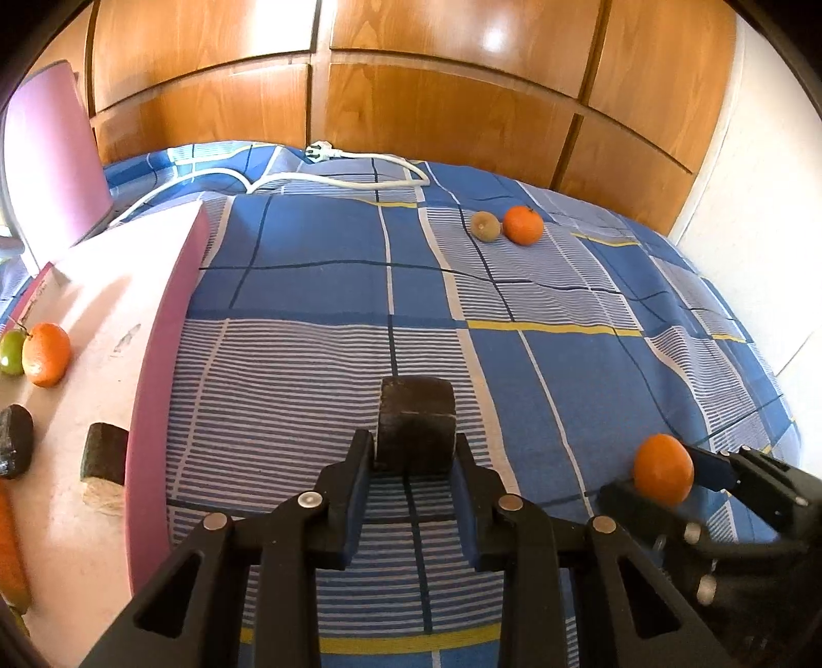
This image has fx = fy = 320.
Suppose a radar at the camera lens pinged once. Would the echo off the kiwi at (486, 226) arrive after the echo off the dark chunk at (416, 423)?
=> Yes
Say the pink tray at (170, 329) is blown rightward. Does it drift toward the edge or the middle of the image?
=> The middle
If this were one lens of a stereo pair, which would show the smaller disparity between left and right images: the kiwi at (486, 226) or the dark chunk at (416, 423)?
=> The kiwi
